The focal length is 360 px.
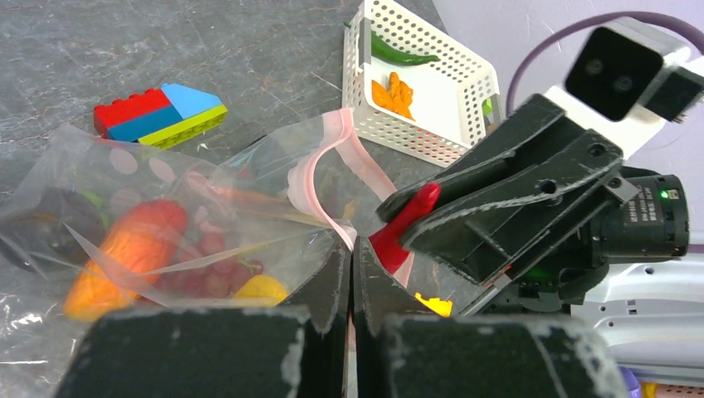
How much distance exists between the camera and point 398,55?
23.68 inches

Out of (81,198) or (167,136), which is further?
(167,136)

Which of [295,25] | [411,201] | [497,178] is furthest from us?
[295,25]

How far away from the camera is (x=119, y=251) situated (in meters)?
0.304

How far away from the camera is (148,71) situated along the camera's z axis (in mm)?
384

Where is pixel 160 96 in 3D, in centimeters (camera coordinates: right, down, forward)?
(-19.4, -10.2, 35.1)

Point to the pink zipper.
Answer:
[306, 182]

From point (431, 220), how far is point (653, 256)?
0.184 metres

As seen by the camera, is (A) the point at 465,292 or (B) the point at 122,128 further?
(A) the point at 465,292

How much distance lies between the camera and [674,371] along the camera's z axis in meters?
0.642

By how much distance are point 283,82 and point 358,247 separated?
0.407 metres

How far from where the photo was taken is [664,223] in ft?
0.717

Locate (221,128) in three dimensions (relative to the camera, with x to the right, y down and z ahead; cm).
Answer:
(-15.7, -8.2, 41.2)

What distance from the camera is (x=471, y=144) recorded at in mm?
652

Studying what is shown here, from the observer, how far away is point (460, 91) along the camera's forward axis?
69.5 cm

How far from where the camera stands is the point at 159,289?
305 millimetres

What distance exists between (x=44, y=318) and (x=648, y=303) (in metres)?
0.559

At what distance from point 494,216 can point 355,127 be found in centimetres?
34.8
